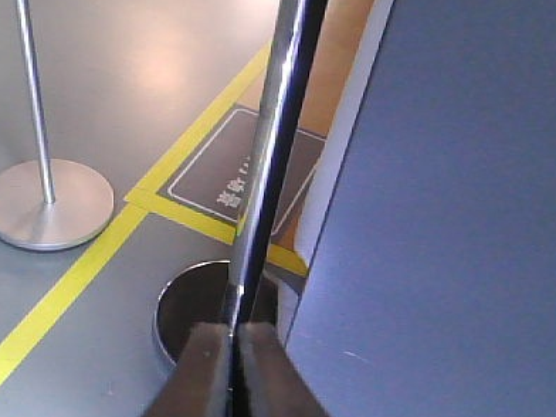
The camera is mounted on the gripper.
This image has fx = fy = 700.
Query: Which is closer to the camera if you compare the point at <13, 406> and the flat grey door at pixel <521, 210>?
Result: the flat grey door at pixel <521, 210>
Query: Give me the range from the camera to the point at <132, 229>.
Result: about 1.55 meters
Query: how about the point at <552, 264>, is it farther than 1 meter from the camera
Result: no
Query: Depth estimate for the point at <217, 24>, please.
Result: about 2.31 meters
